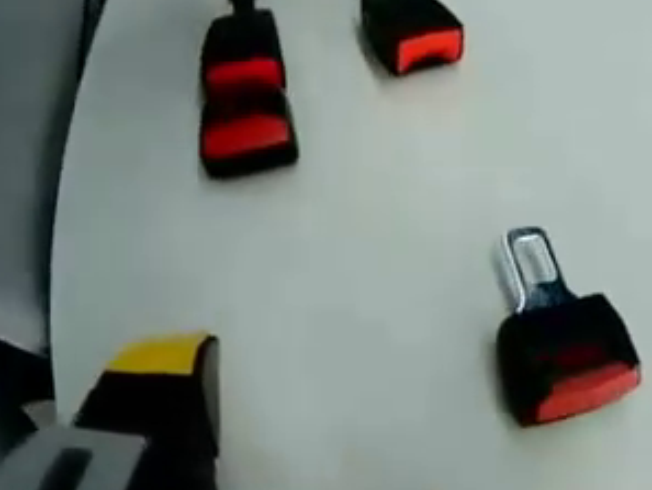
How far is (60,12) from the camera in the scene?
1.085 feet

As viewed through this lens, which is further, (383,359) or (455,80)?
(455,80)

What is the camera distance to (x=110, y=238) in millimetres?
236

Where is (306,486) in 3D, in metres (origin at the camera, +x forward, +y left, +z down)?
(0.170, 0.013, 0.097)

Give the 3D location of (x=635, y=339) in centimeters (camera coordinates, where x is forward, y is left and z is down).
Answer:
(17.6, -13.5, 5.0)

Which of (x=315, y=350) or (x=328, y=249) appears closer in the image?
(x=315, y=350)

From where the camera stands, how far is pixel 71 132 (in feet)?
0.920

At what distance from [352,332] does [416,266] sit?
4.2 centimetres

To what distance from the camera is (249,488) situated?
0.172 metres

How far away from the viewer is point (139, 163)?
25.9 centimetres

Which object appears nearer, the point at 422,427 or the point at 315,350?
the point at 422,427

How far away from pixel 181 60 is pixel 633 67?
1.074ft

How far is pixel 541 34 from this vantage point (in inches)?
11.17

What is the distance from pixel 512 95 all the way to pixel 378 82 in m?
0.084

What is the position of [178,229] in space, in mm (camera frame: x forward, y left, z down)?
(234, 77, -5)

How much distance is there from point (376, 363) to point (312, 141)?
126 millimetres

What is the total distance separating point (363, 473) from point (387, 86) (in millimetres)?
212

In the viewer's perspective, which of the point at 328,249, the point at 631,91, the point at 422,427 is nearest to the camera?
the point at 422,427

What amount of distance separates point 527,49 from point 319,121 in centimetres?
15.5

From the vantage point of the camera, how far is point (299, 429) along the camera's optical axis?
0.596 ft

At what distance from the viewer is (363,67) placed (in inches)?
11.00

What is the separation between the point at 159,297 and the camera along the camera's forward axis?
8.54 inches

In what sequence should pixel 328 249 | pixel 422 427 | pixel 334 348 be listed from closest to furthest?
pixel 422 427 < pixel 334 348 < pixel 328 249
